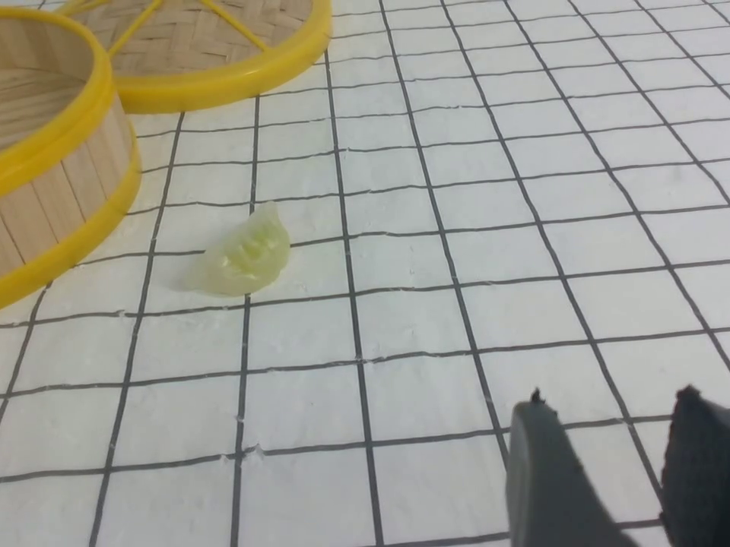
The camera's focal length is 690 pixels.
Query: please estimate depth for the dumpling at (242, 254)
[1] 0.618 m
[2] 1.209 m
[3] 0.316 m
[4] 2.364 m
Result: 3
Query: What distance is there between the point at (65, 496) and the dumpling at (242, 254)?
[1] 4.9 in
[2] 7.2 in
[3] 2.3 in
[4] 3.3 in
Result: 1
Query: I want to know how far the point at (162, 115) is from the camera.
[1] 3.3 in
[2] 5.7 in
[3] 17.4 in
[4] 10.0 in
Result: 3
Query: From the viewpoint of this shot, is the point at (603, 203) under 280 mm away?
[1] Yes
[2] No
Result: 2
